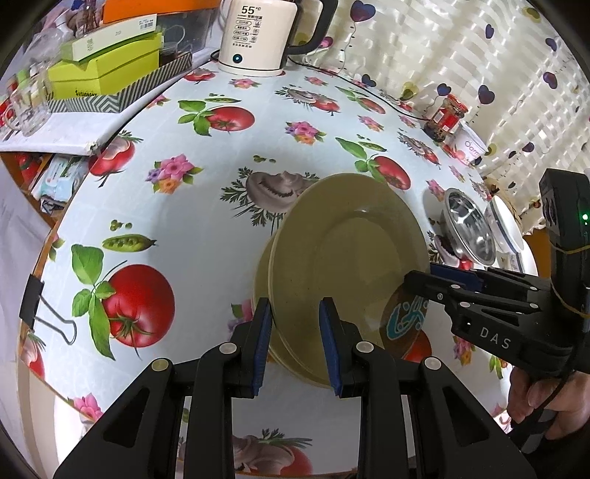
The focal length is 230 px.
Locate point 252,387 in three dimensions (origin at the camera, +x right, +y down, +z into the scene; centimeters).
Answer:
(-1.4, 4.7, 6.5)

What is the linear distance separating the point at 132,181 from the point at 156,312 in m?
0.139

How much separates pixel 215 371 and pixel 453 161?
0.628m

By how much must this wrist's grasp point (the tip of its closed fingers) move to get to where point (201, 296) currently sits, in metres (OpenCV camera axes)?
(-0.070, 0.002, 0.030)

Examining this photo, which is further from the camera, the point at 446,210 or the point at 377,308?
the point at 446,210

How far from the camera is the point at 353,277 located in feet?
0.510

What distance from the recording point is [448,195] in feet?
0.846

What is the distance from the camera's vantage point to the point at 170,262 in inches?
6.47

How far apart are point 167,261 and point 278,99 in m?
0.306

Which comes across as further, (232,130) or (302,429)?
(232,130)

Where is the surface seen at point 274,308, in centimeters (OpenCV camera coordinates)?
(-1.0, 3.2, 11.6)

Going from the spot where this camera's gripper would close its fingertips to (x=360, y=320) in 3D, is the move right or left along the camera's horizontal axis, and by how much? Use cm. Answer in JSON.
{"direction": "right", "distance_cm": 4.8}

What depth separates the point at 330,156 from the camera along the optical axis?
0.897ft

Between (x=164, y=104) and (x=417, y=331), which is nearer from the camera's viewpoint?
(x=417, y=331)

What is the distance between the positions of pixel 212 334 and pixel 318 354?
78 mm

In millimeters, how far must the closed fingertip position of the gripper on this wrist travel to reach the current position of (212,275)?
76

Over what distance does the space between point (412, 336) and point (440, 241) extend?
175mm

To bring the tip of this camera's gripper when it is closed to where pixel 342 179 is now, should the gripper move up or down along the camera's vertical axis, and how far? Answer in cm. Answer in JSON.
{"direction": "up", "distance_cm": 8.0}

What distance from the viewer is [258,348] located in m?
0.081

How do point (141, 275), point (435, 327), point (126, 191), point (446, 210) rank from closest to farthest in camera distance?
point (141, 275) → point (126, 191) → point (435, 327) → point (446, 210)

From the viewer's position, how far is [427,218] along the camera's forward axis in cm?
27.8

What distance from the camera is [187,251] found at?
0.565 feet

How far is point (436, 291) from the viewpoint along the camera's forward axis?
0.454ft

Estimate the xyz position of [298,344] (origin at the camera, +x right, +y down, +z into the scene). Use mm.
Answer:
(3, 55, 120)

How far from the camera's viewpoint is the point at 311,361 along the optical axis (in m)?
0.121

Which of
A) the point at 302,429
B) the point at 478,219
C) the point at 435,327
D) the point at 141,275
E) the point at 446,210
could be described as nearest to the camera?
the point at 302,429

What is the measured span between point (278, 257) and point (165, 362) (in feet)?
0.252
